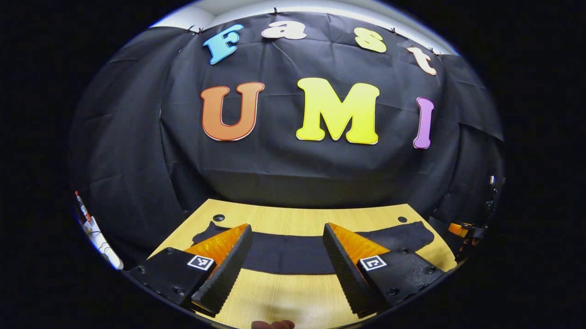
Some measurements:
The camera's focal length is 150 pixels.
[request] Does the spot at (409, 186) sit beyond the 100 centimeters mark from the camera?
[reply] no
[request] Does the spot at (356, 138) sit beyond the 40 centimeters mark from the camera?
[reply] yes
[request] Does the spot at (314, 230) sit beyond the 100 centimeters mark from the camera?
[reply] no
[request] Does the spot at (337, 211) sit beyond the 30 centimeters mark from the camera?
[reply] yes
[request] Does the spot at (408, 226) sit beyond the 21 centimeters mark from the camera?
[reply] yes
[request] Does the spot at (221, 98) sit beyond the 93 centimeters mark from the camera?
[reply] no
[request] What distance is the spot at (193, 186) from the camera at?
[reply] 68.4 centimeters
